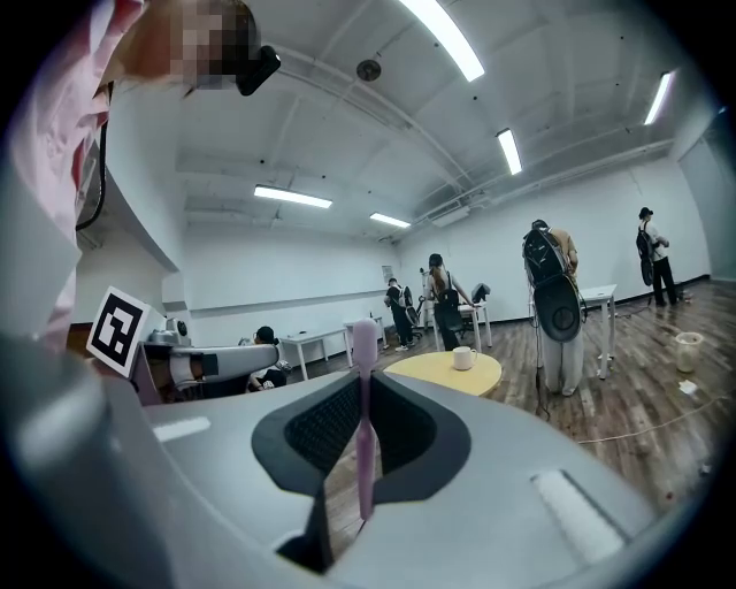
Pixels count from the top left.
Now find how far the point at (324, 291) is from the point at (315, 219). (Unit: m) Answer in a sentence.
As the crow flies, the point at (315, 219) to the point at (324, 291) is 1.67 metres.

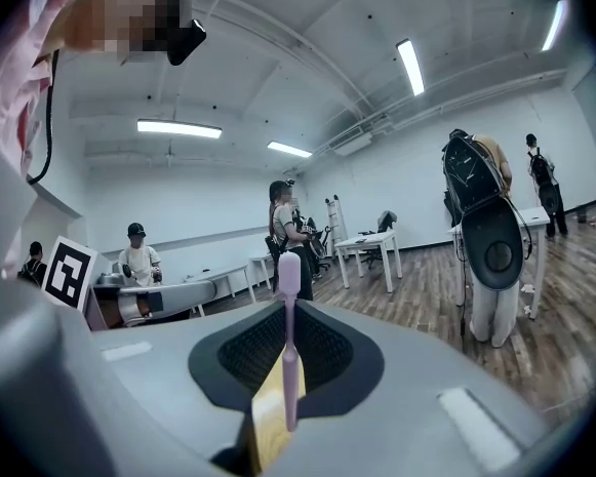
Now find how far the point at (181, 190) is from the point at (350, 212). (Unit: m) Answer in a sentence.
As the crow flies, the point at (350, 212) to the point at (181, 190) is 4.04 metres.

